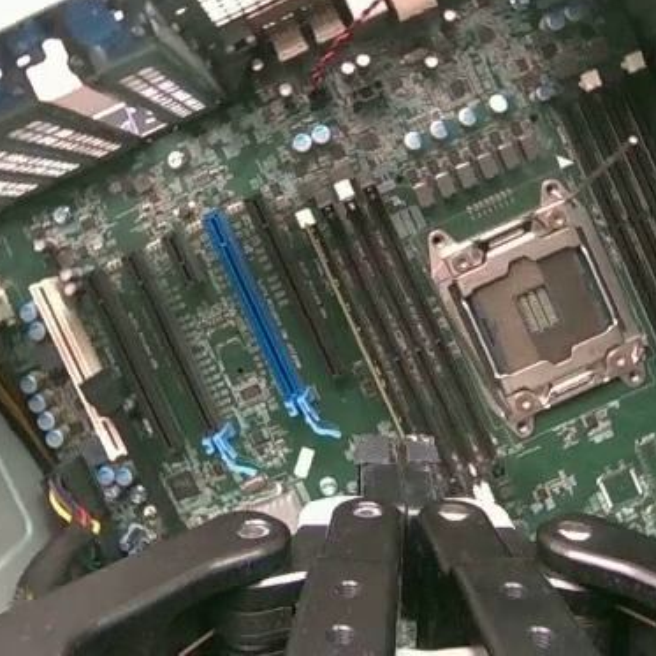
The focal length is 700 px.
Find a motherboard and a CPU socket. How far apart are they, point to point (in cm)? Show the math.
Motherboard: pixel (452, 241), depth ≈ 31.4 cm
CPU socket: pixel (532, 294), depth ≈ 31.4 cm
Gap across the image ≈ 4.3 cm
Depth gap = 31.4 − 31.4 = 0.0 cm
Distance = √(gap across the image² + depth gap²) = √(4.3² + 0.0²) = 4.3 cm
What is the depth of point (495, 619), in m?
0.077
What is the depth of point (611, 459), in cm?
31.9
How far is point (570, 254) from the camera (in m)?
0.313
